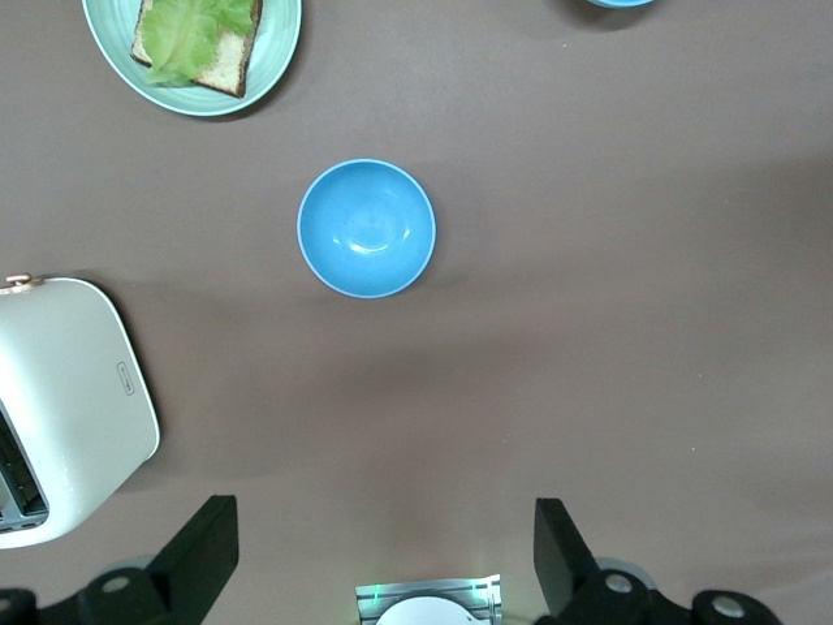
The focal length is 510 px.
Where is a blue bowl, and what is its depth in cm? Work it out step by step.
Position in the image: (366, 215)
Edges: (297, 228), (435, 228)
Apparent size = 435 − 297 = 138 px
Physical size ≈ 13.5 cm
Distance = focal length × physical size ÷ apparent size = 510 × 13.5 ÷ 138 = 49.9 cm
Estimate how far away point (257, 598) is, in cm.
68.5
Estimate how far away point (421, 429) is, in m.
0.609
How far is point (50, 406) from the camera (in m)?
0.438
